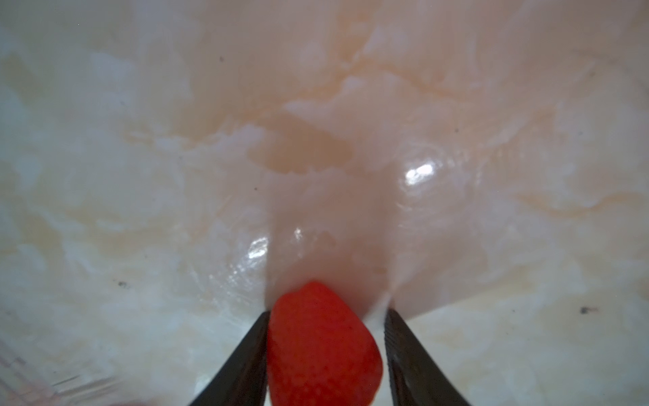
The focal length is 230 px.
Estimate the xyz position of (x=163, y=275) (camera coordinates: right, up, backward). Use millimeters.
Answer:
(-63, -28, -90)

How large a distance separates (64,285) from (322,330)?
108mm

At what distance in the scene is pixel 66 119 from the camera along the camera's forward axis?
6.5cm

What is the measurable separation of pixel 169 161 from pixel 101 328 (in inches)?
3.65

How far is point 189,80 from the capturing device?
0.197ft

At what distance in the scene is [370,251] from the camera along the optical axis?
0.271ft

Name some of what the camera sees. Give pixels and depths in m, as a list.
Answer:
- strawberry (321, 345): 0.073 m

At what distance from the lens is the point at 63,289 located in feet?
0.310

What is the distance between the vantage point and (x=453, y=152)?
2.62 inches

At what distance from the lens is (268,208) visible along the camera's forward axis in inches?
2.99

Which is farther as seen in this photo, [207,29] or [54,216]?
[54,216]

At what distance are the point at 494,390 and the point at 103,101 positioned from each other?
20.0cm

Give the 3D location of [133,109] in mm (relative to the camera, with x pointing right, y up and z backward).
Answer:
(-53, 23, -64)

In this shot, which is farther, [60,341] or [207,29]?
[60,341]

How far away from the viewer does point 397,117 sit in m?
0.063

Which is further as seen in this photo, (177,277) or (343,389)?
(177,277)

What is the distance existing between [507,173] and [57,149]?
0.449 ft

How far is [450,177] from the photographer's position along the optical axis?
7.0 centimetres
